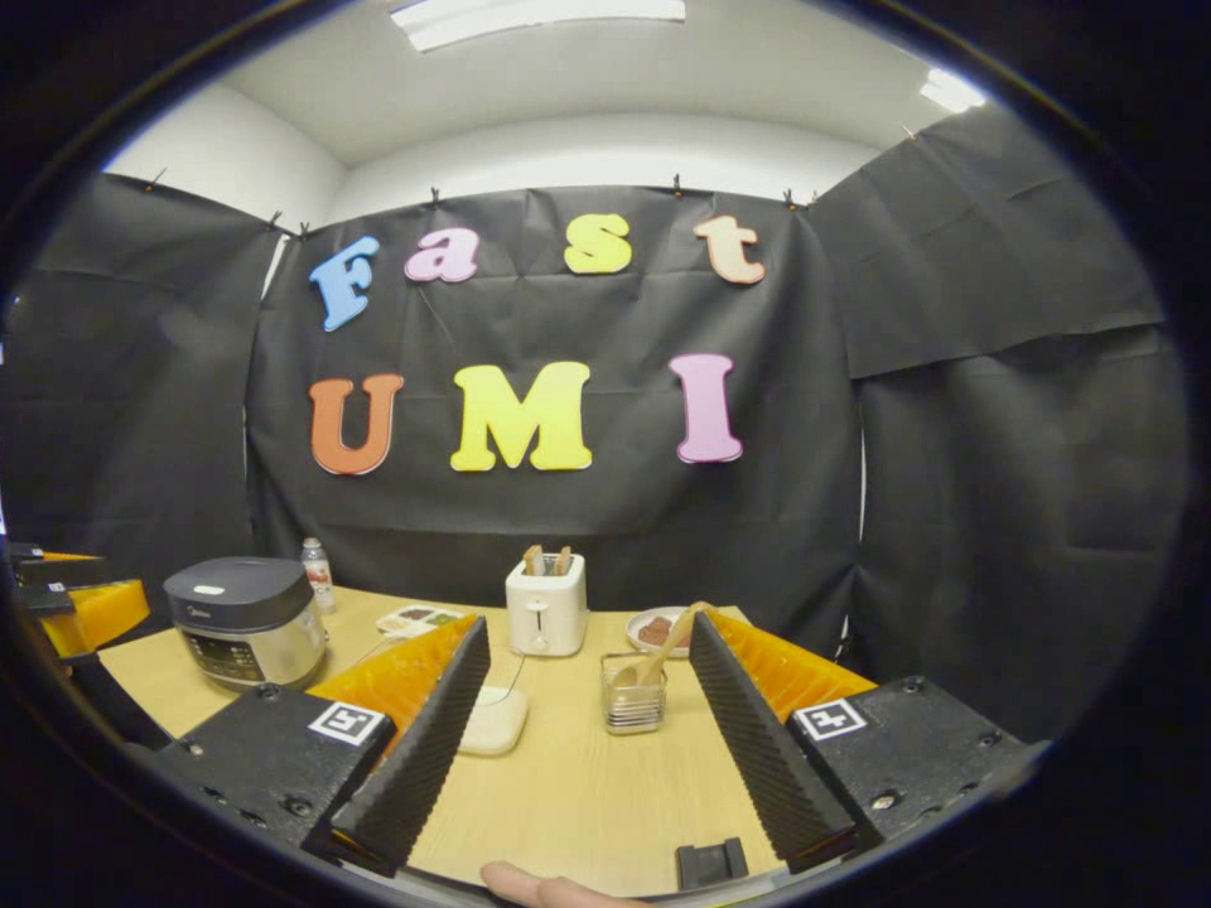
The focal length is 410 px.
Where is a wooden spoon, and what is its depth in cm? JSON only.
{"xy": [642, 670], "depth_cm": 44.8}
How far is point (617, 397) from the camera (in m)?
1.00
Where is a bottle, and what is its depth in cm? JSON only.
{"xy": [317, 565], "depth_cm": 72.4}
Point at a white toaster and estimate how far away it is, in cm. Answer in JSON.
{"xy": [546, 600], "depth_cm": 64.0}
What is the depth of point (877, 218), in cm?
70.1
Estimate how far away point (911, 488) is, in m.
0.73
